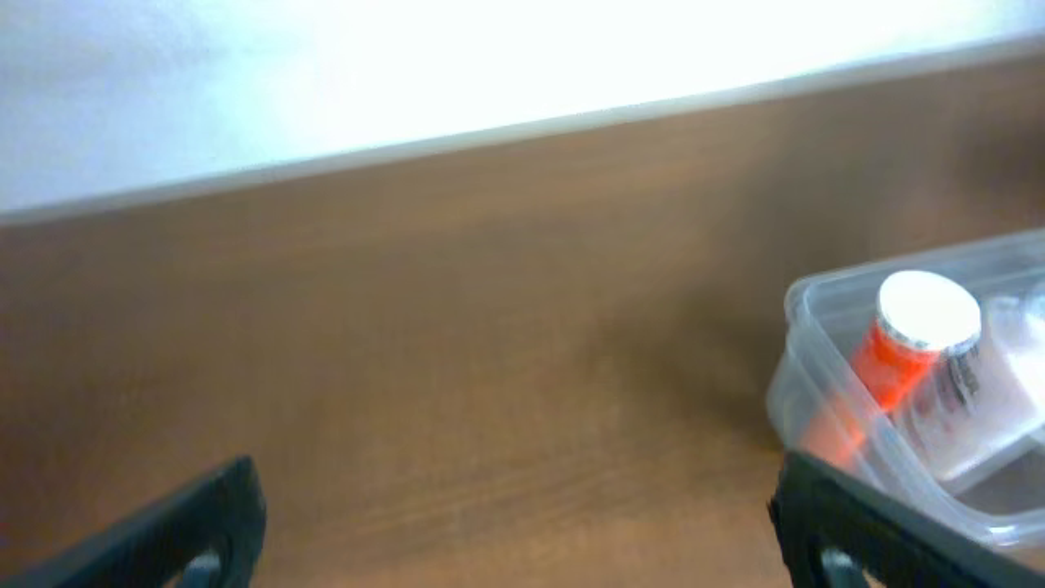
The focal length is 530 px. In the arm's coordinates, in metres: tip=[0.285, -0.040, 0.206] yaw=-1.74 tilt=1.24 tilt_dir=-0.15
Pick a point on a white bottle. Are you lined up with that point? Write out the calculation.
White bottle: pixel (970, 417)
Spot straight below the gripper: below the picture
Offset right in the picture ≈ 0.215 m
Offset up in the picture ≈ 0.100 m
Picture right, in the arm's axes = (cos(yaw), sin(yaw)) = (cos(-1.74), sin(-1.74)) = (-0.168, -0.986)
Picture up, in the arm's axes = (-sin(yaw), cos(yaw)) = (0.986, -0.168)
Move = offset right × picture right + offset up × picture up = 0.215 × (-0.168, -0.986) + 0.100 × (0.986, -0.168) = (0.062, -0.229) m
Goal = tip + move = (0.285, -0.040) + (0.062, -0.229) = (0.347, -0.269) m
Distance to move = √(0.062² + (-0.229)²) = 0.237 m
Lined up (within 0.02 m)? 0.237 ≥ 0.02, so no
